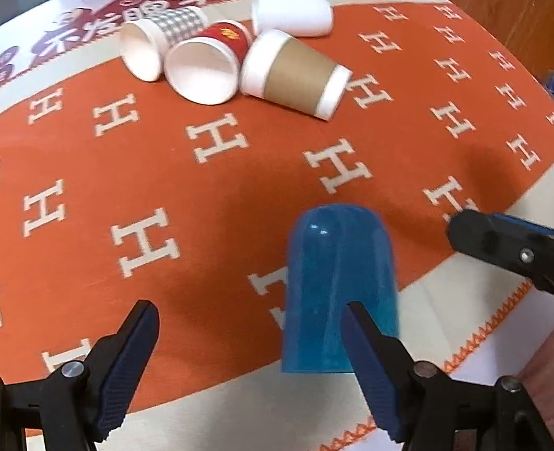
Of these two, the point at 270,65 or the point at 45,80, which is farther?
the point at 45,80

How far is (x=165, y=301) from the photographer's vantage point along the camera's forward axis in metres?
0.217

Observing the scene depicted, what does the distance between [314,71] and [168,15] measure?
6.76 inches

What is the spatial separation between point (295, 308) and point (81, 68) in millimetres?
385

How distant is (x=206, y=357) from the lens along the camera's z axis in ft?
0.670

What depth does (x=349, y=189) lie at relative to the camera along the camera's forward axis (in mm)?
270

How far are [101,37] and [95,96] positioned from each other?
144 millimetres

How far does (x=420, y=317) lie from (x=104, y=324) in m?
0.241

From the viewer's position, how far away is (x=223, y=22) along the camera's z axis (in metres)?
0.281

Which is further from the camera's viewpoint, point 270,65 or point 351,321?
point 270,65

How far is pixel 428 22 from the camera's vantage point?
43.3 cm

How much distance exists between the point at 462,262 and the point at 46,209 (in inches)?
14.81

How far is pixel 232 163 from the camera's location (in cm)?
27.1

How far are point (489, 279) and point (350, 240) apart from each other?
0.547 ft

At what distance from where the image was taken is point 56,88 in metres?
0.302

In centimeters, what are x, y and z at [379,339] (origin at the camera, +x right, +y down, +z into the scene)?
(3.3, 3.6, 9.5)

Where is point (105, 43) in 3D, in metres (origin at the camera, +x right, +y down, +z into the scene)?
(-0.233, -0.253, 0.344)

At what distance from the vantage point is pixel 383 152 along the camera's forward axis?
29.2 cm

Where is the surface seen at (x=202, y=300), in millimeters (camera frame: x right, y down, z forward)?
(-53, 54, 221)

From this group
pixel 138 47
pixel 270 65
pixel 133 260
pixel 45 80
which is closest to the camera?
pixel 133 260

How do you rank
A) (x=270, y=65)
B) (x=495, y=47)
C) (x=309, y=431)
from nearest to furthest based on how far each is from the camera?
1. (x=309, y=431)
2. (x=270, y=65)
3. (x=495, y=47)

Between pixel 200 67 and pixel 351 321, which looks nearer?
pixel 351 321

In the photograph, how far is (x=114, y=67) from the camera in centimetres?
32.1
